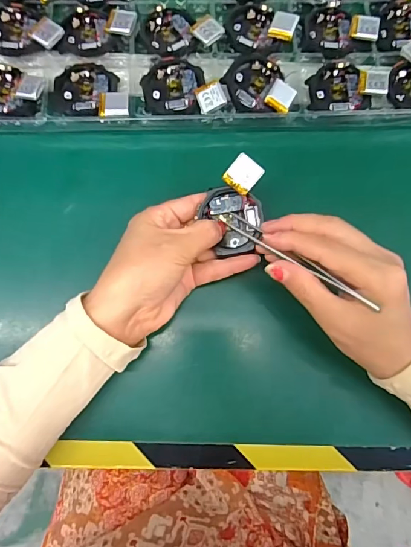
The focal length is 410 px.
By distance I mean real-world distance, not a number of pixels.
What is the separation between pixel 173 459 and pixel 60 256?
17.8 cm

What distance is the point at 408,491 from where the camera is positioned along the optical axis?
3.283 feet

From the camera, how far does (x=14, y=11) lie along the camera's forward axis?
350 mm

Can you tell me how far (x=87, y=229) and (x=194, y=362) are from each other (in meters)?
0.137

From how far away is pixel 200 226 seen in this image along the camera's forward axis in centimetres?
28.1

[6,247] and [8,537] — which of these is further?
[8,537]

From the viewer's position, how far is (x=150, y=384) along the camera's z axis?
313mm

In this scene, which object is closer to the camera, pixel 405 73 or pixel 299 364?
pixel 299 364

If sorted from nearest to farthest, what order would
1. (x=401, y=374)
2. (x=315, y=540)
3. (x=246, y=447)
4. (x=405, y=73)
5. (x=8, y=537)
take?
(x=401, y=374), (x=246, y=447), (x=405, y=73), (x=315, y=540), (x=8, y=537)

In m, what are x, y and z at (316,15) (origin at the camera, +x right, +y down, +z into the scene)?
(0.099, -0.230, 0.366)

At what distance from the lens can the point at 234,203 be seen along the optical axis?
30.2cm

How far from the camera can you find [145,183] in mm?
344

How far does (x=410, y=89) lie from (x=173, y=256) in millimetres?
267

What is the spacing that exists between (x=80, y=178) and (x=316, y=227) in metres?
0.196

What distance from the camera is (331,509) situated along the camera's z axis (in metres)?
0.447

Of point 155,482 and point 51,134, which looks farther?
point 155,482

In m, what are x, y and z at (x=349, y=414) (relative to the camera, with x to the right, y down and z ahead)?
(0.110, 0.108, 0.314)

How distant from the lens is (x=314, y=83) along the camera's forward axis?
1.140ft

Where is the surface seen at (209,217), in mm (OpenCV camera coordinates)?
(3, -42, 305)

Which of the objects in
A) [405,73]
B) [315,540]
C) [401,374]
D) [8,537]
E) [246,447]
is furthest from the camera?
[8,537]

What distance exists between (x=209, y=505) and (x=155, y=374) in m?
0.222

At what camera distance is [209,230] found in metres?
0.282

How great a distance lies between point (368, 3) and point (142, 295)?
1.097 ft
